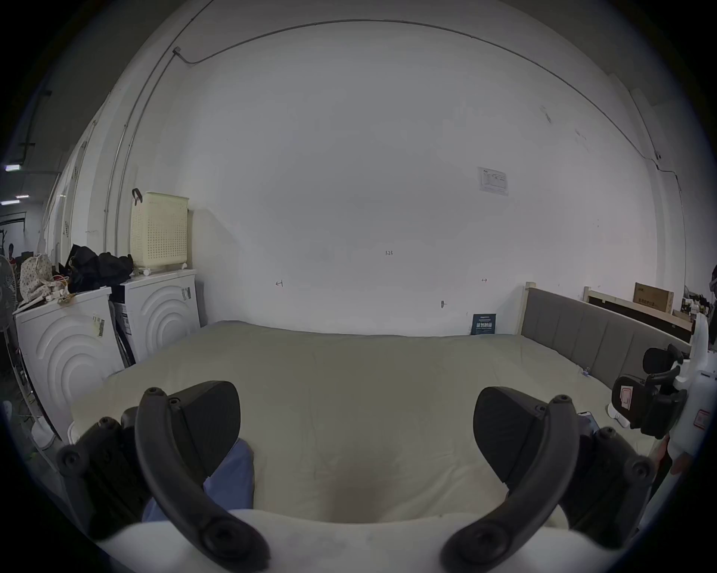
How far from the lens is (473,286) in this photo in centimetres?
116.2

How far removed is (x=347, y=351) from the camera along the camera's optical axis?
965 millimetres

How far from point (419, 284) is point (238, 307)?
1149 millimetres

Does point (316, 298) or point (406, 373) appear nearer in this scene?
point (406, 373)

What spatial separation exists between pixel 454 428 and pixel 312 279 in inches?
39.66

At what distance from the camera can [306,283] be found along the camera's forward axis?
1.206 m

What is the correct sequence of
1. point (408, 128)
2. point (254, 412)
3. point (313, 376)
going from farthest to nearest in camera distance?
point (408, 128) → point (313, 376) → point (254, 412)

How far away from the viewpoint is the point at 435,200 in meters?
1.096

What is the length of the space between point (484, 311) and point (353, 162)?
120.5cm

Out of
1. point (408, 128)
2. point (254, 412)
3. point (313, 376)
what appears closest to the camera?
point (254, 412)

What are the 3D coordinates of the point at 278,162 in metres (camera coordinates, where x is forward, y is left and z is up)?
(1.097, 0.495, 0.772)

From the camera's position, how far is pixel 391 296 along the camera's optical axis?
1.193 metres

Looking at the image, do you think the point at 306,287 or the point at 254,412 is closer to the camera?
the point at 254,412

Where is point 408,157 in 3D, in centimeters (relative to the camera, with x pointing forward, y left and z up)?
(106.1, -28.8, 75.7)

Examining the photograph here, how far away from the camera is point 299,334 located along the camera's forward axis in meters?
1.134

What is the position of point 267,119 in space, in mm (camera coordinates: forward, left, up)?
(1040, 616, 1132)

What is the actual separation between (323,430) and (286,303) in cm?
87.9

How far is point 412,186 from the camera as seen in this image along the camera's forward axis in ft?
3.577

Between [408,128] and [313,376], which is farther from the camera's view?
[408,128]

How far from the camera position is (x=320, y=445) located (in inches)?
16.27

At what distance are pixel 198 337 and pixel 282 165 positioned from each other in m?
1.109

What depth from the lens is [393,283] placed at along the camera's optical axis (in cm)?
118.2

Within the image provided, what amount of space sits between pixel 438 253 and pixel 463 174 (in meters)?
0.519
